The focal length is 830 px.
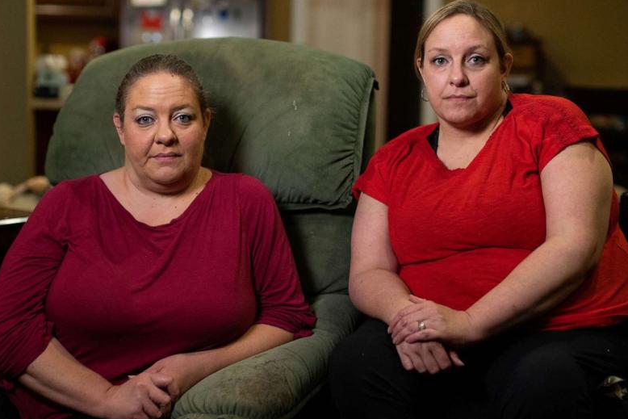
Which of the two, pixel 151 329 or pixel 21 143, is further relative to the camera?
pixel 21 143

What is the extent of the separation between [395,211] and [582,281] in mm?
368

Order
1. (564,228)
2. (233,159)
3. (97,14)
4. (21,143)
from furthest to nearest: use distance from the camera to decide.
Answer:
(97,14) > (21,143) > (233,159) > (564,228)

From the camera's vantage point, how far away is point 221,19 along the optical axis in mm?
6086

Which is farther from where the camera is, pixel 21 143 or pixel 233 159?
pixel 21 143

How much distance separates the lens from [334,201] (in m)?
1.83

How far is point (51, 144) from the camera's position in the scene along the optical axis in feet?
6.56

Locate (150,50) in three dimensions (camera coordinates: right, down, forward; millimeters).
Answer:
(-391, -380, 1978)

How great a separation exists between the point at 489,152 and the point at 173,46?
2.75ft

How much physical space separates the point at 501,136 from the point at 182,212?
625 mm

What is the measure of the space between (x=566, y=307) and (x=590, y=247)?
0.12 m

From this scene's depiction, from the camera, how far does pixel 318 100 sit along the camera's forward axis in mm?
1854

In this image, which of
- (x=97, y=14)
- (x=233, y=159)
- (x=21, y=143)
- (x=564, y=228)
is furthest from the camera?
(x=97, y=14)

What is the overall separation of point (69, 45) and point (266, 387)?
5583mm

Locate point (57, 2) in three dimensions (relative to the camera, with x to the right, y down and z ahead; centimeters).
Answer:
(-188, -152, 606)

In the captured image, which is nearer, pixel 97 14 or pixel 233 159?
pixel 233 159

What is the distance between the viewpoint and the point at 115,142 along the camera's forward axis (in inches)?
75.4

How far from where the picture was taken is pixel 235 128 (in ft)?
6.14

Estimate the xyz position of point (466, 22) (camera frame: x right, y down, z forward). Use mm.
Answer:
(286, -351, 1547)

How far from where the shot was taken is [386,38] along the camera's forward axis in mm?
7142

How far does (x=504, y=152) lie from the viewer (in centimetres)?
153

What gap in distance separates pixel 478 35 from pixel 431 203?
325 mm

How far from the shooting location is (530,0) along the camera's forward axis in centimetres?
675
